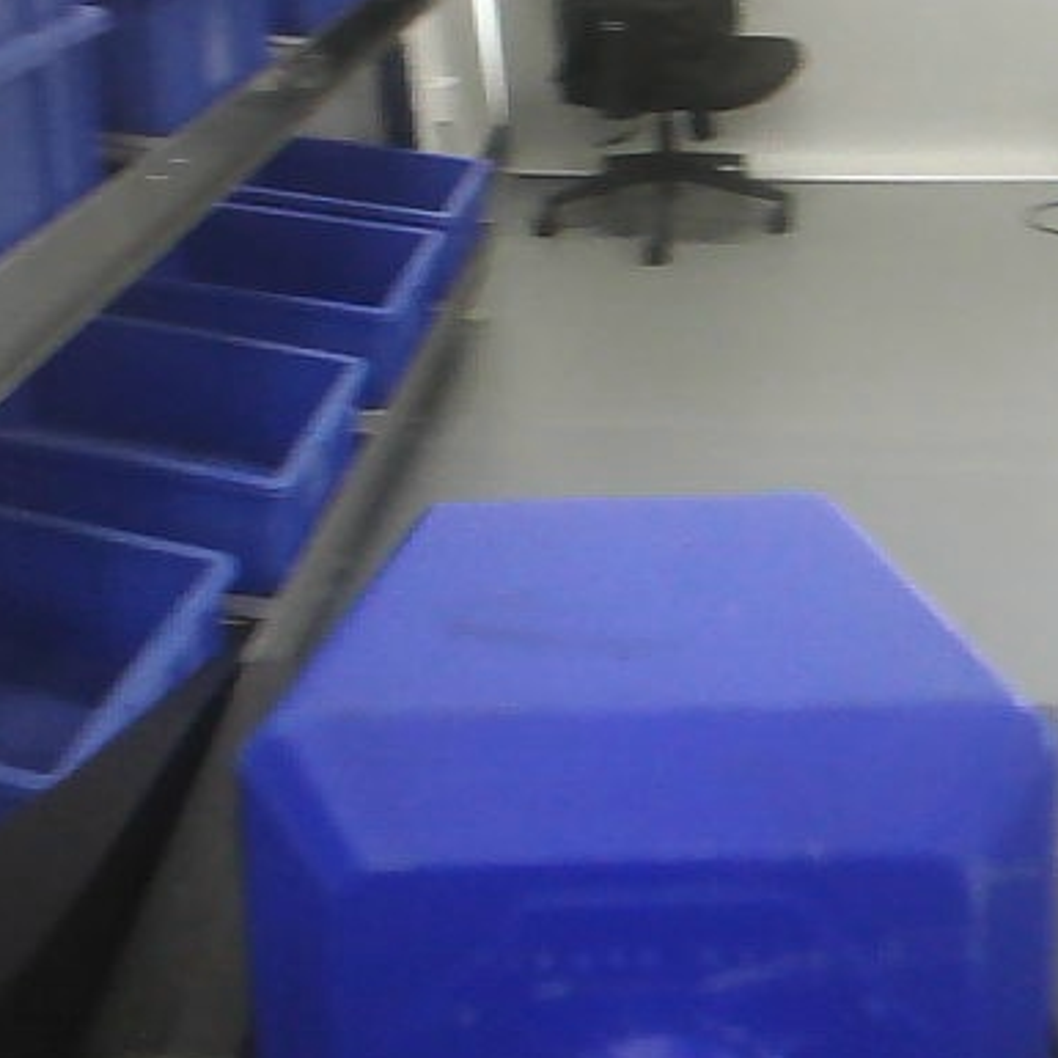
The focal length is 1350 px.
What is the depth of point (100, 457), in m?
1.507
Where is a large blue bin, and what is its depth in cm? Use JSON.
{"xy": [647, 820], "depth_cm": 7.3}
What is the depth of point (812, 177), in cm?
358.8
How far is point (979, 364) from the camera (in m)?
2.548
